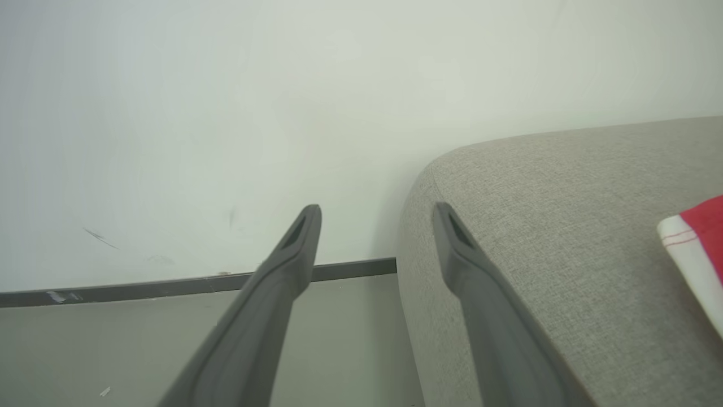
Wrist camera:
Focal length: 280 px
**Question:** Compute the depth of the dark baseboard @ (169,285) in camera coordinates. Give it in mm.
**Answer:** 564 millimetres

**Question:** camera to the seat @ (565,226) distance pls
Give it in mm.
**Answer:** 186 millimetres

**Question:** Camera distance of point (379,44) in mm?
**Answer:** 336 millimetres

**Question:** Depth of point (172,82) from the viewer in mm?
**Answer:** 347 millimetres

**Question:** Distance from point (182,203) to the seat @ (565,226) in mm?
**Answer:** 511 millimetres

**Question:** The dark baseboard @ (169,285) and point (639,38): distance in mm?
**Answer:** 875 millimetres

**Question:** Along the viewing direction, how far away is point (648,333) in mm?
**Answer:** 126 millimetres

